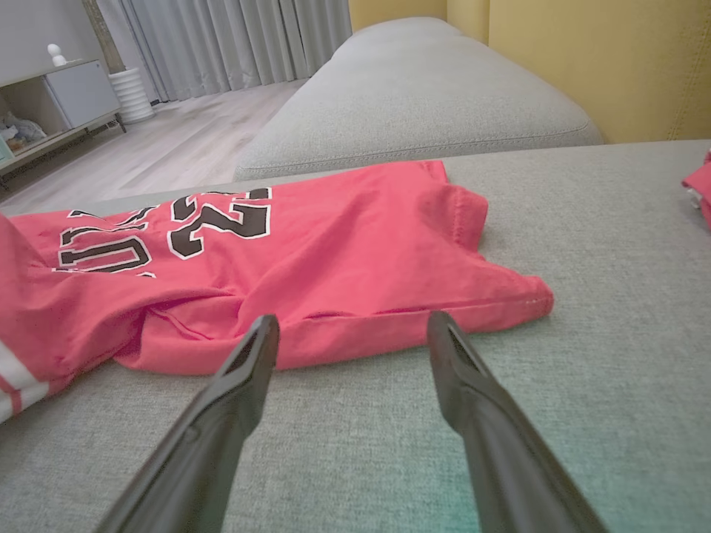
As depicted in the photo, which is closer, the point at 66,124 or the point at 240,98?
the point at 66,124

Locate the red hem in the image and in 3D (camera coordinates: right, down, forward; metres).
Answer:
(392, 326), at (0.015, 0.024, 0.146)

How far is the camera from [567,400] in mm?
128

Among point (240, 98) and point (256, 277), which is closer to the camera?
point (256, 277)

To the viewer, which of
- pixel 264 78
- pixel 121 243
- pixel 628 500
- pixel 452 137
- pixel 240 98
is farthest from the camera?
pixel 264 78

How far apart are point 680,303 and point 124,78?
11.763 feet

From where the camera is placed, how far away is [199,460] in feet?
0.200

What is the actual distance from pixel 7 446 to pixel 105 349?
5.7 cm

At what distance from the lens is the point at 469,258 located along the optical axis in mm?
165

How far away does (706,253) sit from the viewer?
0.593ft

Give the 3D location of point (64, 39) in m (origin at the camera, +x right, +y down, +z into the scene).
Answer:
(-2.084, -1.633, 2.602)

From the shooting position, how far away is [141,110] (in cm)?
296.8

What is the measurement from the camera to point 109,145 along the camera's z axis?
2.466 meters

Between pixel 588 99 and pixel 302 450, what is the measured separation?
2.227 ft

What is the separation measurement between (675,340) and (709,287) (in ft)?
0.140

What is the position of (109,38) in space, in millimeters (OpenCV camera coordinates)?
(-1868, -1741, 2797)

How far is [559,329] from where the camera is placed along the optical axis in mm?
153

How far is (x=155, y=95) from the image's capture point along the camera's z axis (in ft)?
11.889
